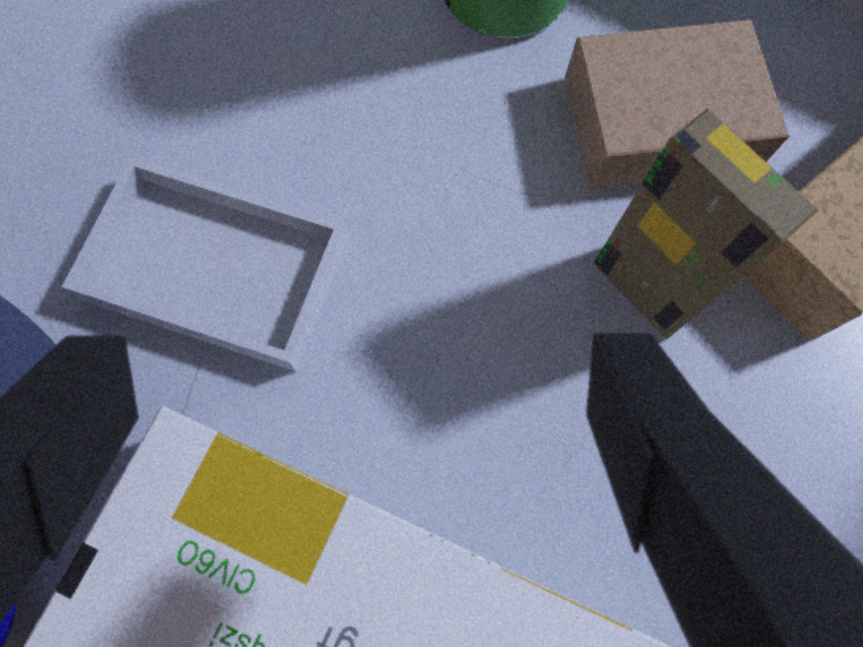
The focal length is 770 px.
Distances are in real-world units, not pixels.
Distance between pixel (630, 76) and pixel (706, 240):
9 centimetres
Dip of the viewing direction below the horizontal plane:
74 deg
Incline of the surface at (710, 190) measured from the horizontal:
89 deg
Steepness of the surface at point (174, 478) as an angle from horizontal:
0 deg
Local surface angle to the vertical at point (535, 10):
0 deg
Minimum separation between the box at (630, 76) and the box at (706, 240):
2 centimetres
